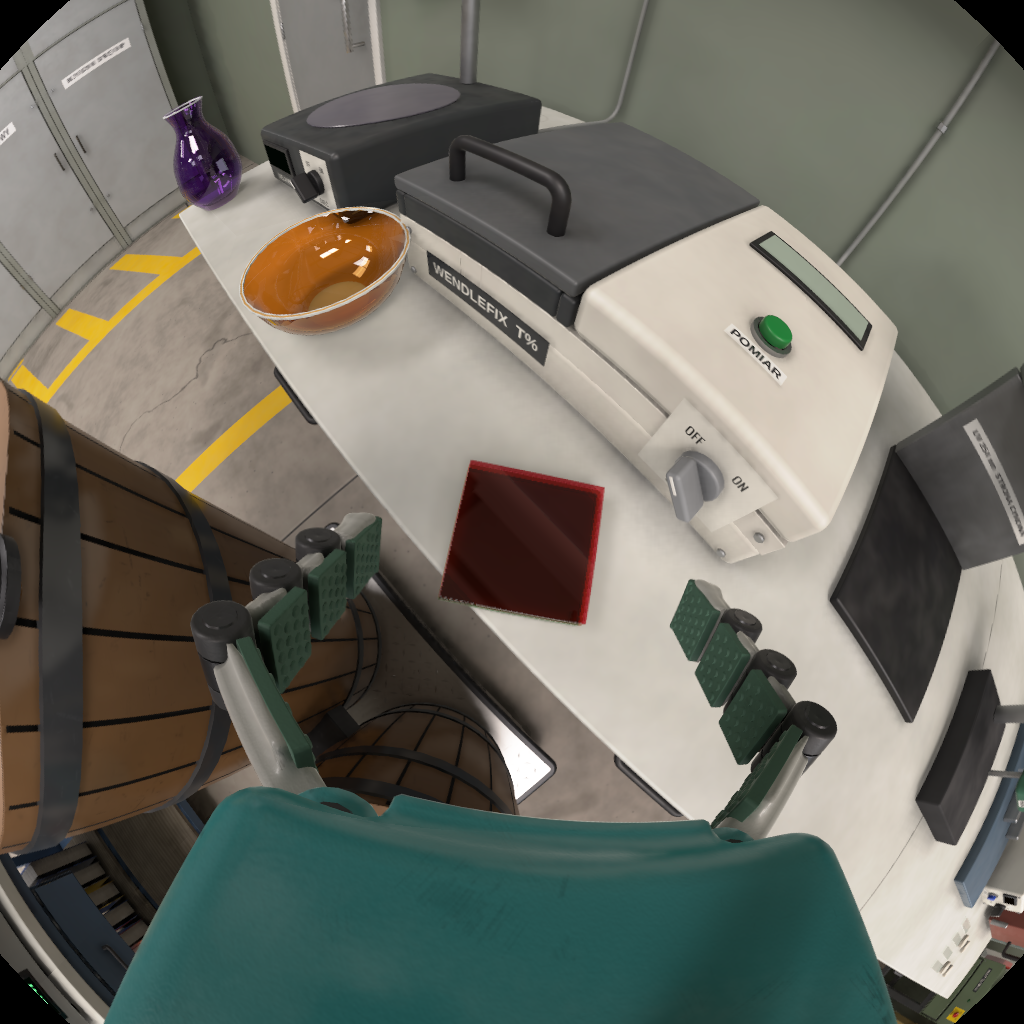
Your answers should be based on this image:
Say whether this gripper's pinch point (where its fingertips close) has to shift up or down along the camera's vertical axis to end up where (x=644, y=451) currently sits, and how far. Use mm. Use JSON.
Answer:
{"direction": "up", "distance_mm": 64}

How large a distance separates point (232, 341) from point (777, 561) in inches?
72.81

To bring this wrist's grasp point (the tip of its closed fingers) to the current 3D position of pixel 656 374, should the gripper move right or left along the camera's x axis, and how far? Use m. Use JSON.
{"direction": "right", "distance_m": 0.070}

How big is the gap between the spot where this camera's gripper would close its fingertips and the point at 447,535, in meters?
0.128

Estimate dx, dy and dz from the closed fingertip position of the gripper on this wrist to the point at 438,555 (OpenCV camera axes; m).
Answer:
(-0.056, 0.005, 0.113)

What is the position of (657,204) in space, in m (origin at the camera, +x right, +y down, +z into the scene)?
(0.113, -0.238, 0.239)

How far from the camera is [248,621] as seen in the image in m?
0.073

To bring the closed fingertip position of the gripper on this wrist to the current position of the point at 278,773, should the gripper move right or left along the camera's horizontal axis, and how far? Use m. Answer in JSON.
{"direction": "left", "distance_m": 0.046}

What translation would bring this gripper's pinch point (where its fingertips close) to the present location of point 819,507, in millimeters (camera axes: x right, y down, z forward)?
(153, -26, 24)

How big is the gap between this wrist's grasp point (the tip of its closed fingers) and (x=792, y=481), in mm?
145

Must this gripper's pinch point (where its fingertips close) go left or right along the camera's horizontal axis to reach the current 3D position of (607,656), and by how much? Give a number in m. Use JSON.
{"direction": "right", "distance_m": 0.054}

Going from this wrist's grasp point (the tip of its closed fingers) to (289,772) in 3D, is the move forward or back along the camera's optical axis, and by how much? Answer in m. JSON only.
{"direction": "back", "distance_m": 0.097}

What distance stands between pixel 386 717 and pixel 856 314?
34.34 inches

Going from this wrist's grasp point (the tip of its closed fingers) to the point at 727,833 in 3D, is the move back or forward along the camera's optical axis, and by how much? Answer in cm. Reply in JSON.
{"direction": "back", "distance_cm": 10.2}

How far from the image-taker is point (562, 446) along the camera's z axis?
0.290 meters

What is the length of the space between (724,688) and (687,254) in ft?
0.852

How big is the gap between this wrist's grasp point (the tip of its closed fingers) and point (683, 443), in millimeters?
136

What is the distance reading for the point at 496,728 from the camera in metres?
0.853

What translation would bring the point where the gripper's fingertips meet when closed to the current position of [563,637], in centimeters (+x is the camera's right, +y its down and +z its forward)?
(2.5, 5.7, 10.4)

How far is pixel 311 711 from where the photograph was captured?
1.560 ft
